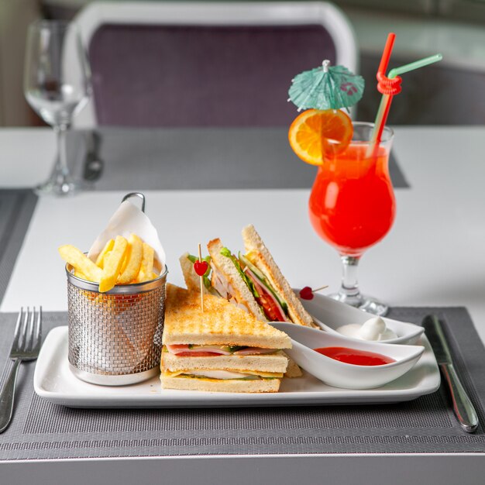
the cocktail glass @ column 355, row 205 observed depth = 1203 millimetres
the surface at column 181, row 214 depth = 1503 millimetres
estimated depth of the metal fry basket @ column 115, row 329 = 1001 millimetres
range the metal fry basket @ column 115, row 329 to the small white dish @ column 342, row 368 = 191 millimetres
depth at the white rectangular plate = 987 millimetres
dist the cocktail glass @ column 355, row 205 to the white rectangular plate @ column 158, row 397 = 327 millimetres
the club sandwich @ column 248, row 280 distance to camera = 1062 millimetres
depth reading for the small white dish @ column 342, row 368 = 994 millimetres
